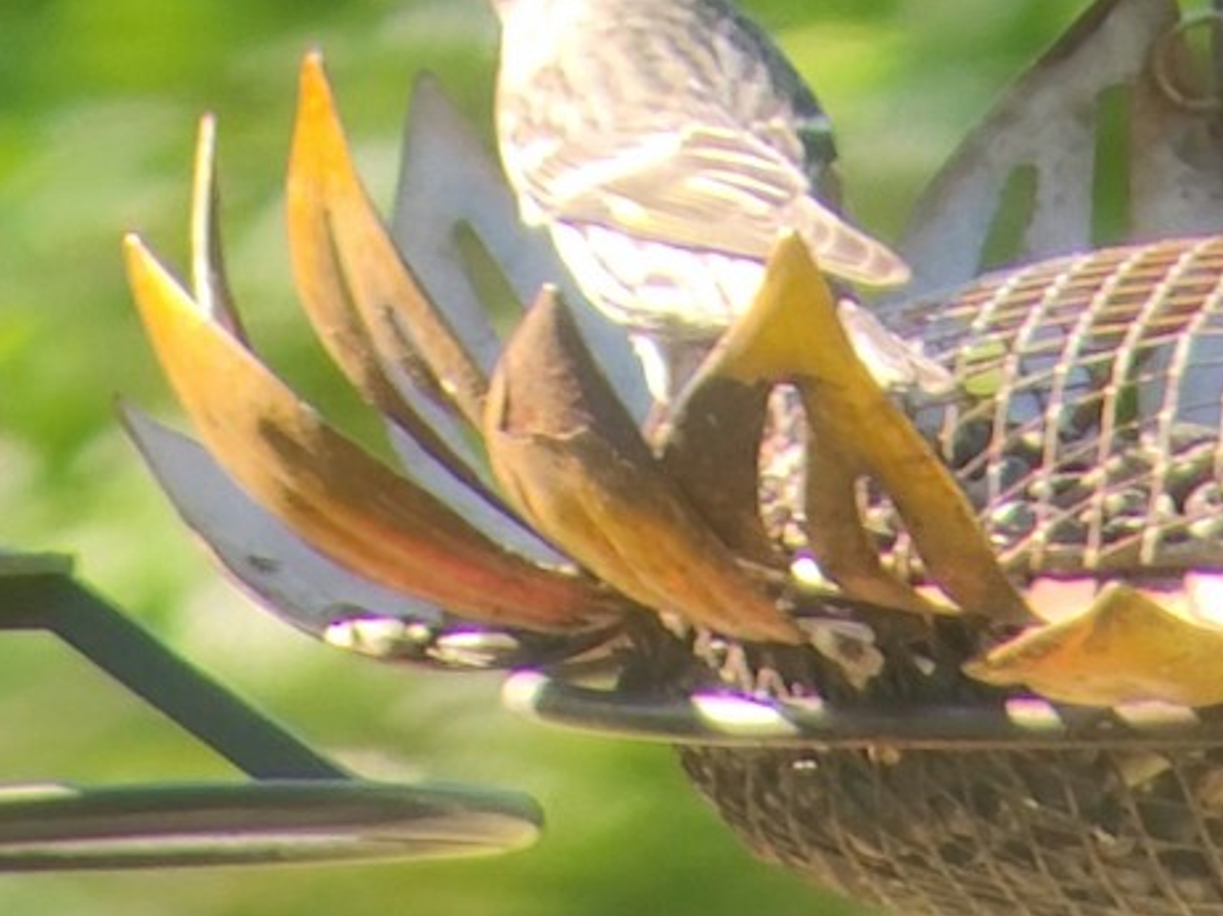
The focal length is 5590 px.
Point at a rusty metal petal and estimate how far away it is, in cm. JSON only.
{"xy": [334, 475], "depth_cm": 86.8}
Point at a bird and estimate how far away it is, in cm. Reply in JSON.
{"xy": [636, 109], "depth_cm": 102.8}
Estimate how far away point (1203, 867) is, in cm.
88.3
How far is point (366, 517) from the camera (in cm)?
87.8
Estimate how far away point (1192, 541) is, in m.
0.901
